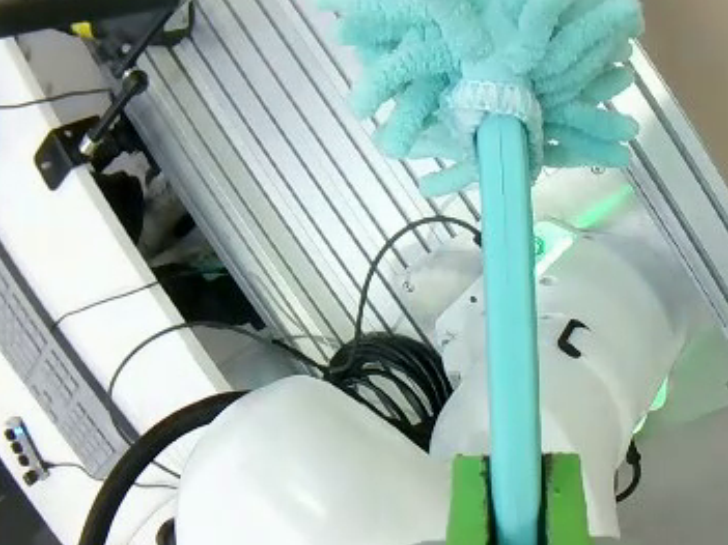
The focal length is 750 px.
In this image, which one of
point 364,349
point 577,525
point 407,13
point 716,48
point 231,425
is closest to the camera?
point 577,525

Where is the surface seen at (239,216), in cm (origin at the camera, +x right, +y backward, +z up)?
(-12.8, -75.8, 5.7)

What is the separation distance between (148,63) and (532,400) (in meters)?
0.710

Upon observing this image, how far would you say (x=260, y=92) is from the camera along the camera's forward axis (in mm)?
691

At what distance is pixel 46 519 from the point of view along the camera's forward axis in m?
1.080

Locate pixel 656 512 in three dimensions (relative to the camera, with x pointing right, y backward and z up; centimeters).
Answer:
(60.8, -144.3, -51.5)

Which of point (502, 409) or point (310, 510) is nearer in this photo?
point (502, 409)

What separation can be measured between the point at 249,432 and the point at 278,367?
48.7cm

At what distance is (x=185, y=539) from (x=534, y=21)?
267mm

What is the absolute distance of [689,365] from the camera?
0.558 m

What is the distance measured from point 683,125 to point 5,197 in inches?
27.73

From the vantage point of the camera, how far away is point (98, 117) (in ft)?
2.413

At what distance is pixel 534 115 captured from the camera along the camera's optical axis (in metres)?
0.133

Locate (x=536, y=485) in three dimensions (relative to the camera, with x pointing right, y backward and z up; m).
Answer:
(0.030, -0.126, -0.038)

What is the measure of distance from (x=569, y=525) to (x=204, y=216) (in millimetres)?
700

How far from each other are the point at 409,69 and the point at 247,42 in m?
0.577

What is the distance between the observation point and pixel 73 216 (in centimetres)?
73.3

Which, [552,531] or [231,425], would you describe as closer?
[552,531]

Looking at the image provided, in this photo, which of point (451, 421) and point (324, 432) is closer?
point (324, 432)

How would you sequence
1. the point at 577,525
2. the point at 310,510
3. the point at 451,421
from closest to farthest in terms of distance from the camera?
the point at 577,525
the point at 310,510
the point at 451,421

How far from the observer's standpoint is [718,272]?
0.525 metres

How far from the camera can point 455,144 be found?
5.85 inches

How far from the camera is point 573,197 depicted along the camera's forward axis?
0.565 meters
